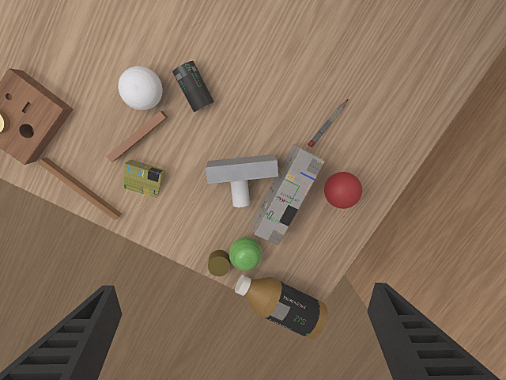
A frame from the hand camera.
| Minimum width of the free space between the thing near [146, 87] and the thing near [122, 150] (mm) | 10mm |
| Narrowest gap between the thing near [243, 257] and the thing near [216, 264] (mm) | 4mm |
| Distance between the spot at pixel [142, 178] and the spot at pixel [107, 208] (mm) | 75mm |
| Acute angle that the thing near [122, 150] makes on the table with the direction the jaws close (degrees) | 38 degrees |
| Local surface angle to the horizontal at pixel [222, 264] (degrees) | 0 degrees |
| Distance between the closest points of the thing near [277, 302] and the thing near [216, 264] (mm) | 24mm |
